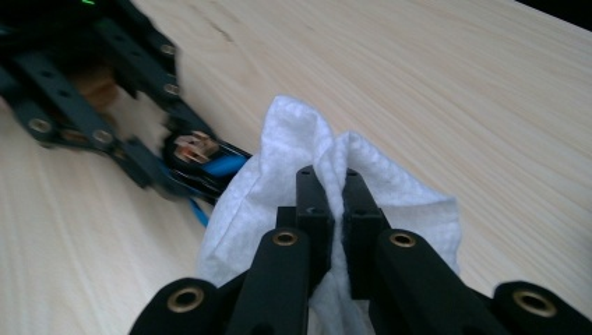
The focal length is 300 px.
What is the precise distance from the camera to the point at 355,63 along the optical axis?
28.6 centimetres

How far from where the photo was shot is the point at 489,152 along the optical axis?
8.78 inches

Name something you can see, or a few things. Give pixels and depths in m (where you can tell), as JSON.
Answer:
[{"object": "white wet wipe", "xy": [293, 173]}, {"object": "car", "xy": [203, 164], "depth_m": 0.136}]

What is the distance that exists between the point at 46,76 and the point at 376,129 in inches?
7.90

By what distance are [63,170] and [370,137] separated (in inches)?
8.47

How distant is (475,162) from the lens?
21.7 centimetres

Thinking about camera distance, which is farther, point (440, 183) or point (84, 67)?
point (440, 183)

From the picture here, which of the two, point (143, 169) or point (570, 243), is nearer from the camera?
point (143, 169)

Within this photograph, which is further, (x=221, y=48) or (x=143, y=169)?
(x=221, y=48)

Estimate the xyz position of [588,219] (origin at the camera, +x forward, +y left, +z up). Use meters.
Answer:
(0.191, -0.185, -0.033)

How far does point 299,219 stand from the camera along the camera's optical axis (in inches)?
2.86

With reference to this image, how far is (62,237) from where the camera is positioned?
173 millimetres

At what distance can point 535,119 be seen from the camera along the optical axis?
0.247m

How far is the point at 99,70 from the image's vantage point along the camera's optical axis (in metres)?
0.177

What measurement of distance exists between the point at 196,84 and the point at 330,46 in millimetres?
136

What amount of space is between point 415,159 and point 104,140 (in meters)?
0.190

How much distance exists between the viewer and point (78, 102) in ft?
0.447

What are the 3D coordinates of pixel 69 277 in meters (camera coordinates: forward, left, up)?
(0.160, 0.121, -0.059)
